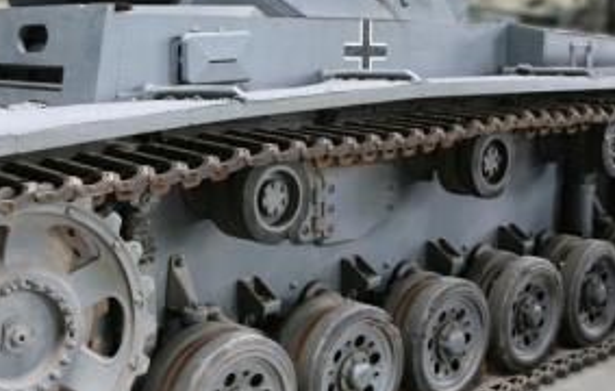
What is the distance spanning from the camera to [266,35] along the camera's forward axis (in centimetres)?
499

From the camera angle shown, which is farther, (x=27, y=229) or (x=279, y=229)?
(x=279, y=229)

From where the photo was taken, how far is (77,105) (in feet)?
14.2

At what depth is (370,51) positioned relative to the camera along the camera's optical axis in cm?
556

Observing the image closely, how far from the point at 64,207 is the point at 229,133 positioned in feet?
3.50

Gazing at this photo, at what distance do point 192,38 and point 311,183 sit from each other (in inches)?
36.4

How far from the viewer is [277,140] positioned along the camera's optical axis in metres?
4.48

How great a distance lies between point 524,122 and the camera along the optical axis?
5625 mm

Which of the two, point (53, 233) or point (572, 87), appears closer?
point (53, 233)

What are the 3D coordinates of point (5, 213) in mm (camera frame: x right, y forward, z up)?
(-1018, 3488, -64)

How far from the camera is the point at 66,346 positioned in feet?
12.9

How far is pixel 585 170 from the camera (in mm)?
7056

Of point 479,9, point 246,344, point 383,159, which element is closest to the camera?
point 246,344

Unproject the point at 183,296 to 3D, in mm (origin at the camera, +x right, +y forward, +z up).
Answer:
(-563, 4779, -459)

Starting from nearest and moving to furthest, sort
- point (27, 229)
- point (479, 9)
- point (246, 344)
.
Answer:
point (27, 229)
point (246, 344)
point (479, 9)

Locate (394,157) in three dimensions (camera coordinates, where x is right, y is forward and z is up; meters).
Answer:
(0.43, 5.35, 0.19)

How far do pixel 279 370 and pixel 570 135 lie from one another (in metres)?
3.22

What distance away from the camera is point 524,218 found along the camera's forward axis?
6930mm

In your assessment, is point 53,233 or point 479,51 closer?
point 53,233

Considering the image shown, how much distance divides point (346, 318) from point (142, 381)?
101cm

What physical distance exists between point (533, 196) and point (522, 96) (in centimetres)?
118

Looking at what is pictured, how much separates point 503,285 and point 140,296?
2559mm

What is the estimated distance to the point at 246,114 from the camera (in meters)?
4.25
